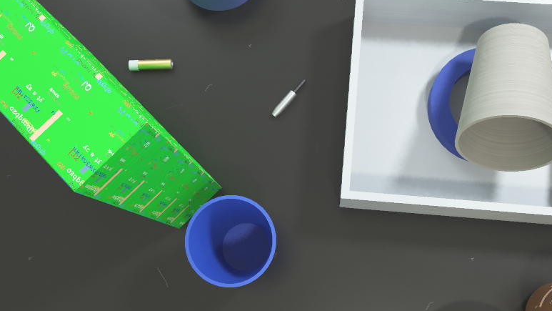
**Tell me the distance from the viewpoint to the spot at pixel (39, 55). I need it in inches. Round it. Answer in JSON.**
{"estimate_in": 17}

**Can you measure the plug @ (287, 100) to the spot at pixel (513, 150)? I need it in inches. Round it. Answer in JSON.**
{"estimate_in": 9}

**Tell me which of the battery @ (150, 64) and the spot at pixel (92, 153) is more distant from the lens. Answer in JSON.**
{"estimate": "battery @ (150, 64)"}

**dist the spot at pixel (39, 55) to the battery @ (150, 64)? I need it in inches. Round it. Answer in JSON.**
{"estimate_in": 12}

